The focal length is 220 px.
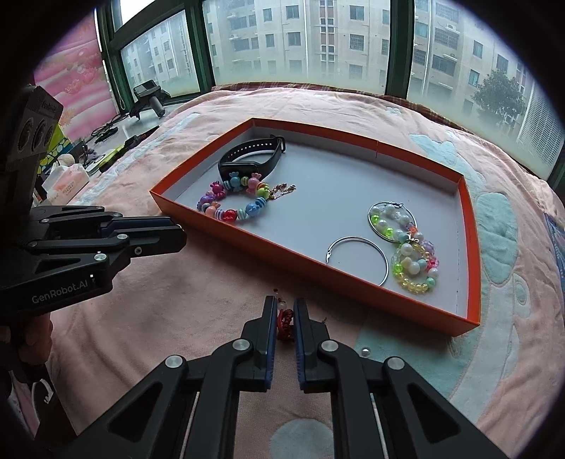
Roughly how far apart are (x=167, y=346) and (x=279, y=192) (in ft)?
0.552

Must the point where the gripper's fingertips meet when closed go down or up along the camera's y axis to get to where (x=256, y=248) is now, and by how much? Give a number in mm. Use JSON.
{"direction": "up", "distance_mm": 33}

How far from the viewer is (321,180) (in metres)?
0.219

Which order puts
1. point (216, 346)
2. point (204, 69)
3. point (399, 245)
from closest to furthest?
1. point (216, 346)
2. point (399, 245)
3. point (204, 69)

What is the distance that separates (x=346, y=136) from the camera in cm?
23.9

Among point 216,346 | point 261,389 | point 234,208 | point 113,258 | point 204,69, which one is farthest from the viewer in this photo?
point 204,69

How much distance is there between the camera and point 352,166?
0.234 m

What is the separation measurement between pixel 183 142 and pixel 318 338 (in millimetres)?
370

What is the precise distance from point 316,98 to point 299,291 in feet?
1.515

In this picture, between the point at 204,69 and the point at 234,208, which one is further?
the point at 204,69

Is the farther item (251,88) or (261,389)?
(251,88)

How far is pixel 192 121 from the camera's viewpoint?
389 mm

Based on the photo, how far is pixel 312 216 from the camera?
18.8 cm

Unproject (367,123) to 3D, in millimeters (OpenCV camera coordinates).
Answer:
(153, -219, 330)

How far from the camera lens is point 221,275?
157mm

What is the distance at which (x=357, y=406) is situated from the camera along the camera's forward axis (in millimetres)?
46

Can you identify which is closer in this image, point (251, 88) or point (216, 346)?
point (216, 346)

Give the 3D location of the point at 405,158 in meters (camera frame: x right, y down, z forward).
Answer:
(0.145, -0.103, 0.214)

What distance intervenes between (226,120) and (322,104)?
20.6cm

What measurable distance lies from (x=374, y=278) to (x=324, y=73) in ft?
1.893

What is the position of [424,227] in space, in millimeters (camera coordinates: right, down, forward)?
(132, -16, 173)

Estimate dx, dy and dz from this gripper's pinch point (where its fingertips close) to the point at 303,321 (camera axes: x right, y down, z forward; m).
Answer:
(0.008, -0.002, -0.036)

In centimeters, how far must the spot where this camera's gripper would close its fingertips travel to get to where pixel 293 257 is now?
2.9

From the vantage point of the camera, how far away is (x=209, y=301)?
0.473 feet

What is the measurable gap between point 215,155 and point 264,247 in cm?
17.3

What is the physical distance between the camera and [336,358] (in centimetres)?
6.8

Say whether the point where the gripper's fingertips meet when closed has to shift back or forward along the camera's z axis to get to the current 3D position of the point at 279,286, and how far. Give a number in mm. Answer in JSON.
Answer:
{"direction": "forward", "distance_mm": 20}
